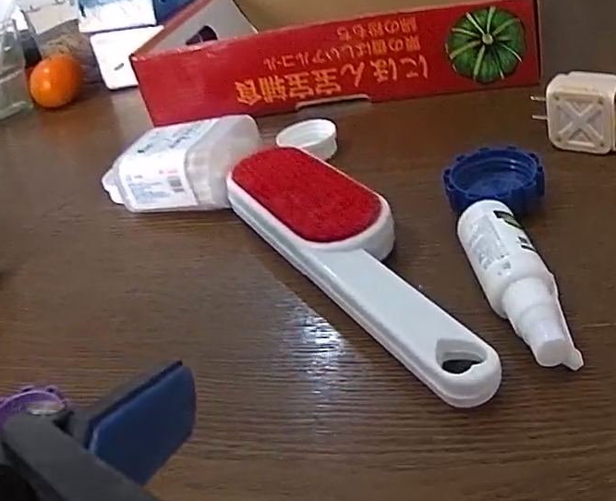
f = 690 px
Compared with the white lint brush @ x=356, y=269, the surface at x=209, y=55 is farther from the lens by 0.209 meters.
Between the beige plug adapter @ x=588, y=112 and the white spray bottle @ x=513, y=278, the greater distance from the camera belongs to the beige plug adapter.
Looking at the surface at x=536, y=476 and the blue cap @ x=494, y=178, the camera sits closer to the surface at x=536, y=476.
